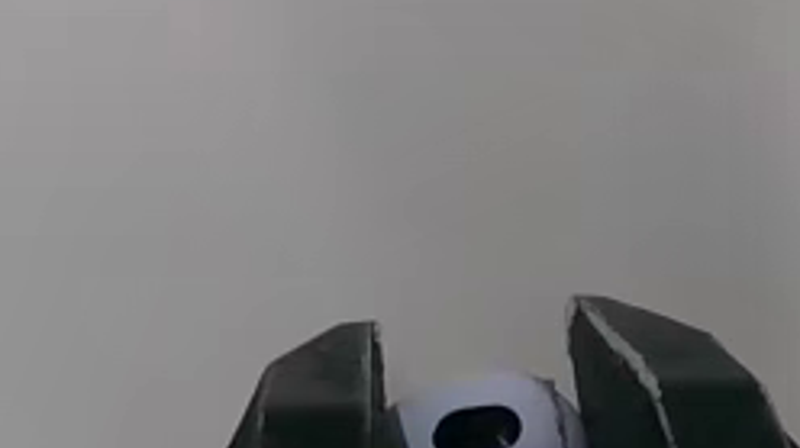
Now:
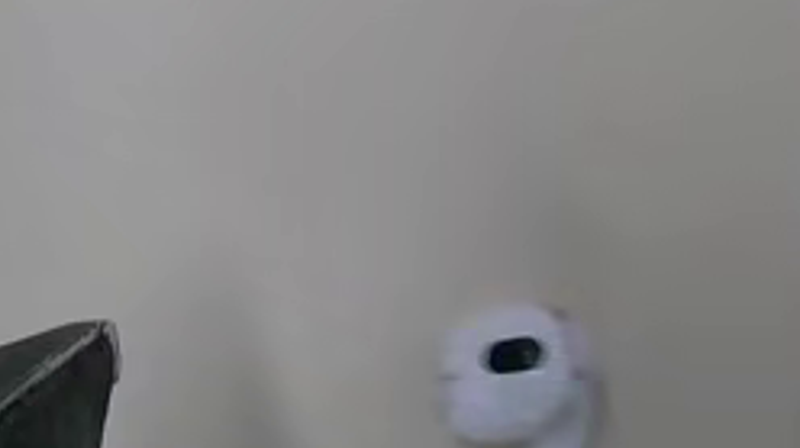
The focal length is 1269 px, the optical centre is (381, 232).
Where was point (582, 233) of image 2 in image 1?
out of view
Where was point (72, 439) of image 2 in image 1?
on the gripper
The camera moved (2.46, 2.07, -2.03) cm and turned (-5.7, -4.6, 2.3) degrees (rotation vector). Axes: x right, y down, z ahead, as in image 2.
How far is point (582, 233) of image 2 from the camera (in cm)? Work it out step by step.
In image 1: out of view, so can't triangulate
Estimated depth ≈ 15.0 cm
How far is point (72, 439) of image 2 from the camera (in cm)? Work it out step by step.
In image 1: it moves with the camera, so can't triangulate
Estimated depth ≈ 9.1 cm
